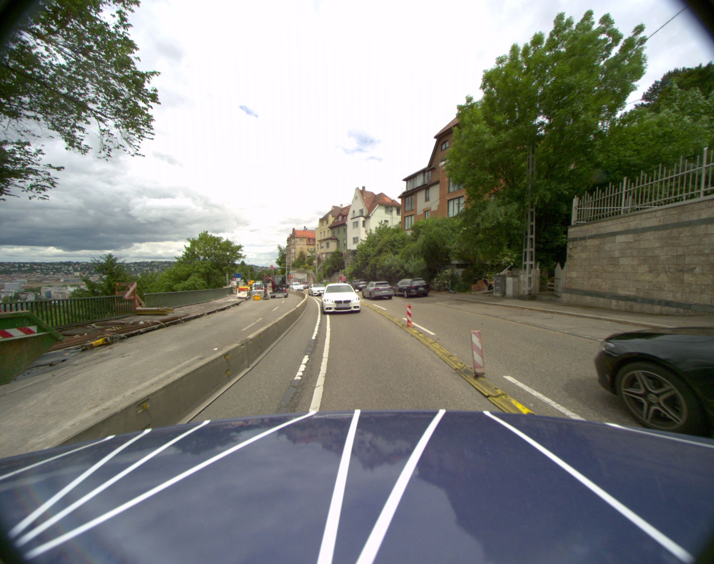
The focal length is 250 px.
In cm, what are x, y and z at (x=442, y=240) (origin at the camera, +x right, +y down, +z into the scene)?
(713, -375, 2127)

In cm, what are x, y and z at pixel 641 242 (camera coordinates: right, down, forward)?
(891, -132, 790)

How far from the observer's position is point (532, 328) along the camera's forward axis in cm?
750

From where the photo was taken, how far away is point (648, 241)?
769cm

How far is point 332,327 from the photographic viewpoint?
9.32 meters

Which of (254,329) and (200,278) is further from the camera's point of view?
(200,278)

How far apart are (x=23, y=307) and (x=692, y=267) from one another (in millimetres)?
19147

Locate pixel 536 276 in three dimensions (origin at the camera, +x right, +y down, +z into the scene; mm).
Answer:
(8892, -432, 12528)

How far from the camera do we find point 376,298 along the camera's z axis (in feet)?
60.5

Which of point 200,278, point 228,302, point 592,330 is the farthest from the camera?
point 200,278

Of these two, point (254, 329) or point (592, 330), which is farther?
point (254, 329)

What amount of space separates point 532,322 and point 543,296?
5.44 m

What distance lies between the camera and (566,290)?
36.3ft

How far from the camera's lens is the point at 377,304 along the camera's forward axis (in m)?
17.1

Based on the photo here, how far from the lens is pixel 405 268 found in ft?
78.9

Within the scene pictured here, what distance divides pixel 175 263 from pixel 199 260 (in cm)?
382

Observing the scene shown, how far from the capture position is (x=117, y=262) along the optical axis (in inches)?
1214

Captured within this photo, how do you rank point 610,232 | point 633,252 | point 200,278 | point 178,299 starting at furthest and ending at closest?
point 200,278, point 178,299, point 610,232, point 633,252

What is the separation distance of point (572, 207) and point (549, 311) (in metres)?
5.86

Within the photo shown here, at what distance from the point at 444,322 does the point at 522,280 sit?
6.94 m

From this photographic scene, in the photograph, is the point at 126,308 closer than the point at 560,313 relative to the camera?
No

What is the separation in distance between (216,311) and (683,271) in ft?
65.8

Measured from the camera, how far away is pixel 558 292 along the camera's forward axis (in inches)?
467
